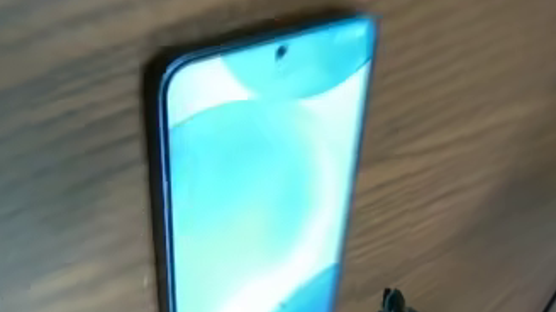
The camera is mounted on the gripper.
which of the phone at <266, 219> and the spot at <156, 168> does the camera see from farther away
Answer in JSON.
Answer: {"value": "phone at <266, 219>"}
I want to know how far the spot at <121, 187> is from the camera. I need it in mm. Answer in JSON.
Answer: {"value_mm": 145}
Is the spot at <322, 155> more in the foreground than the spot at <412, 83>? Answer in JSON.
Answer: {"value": true}
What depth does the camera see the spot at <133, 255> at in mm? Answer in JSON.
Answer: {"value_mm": 160}
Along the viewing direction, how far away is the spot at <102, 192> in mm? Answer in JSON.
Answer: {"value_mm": 142}
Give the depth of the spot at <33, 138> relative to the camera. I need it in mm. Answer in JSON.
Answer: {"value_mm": 121}
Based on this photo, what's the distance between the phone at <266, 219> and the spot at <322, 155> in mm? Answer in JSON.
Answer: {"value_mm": 28}
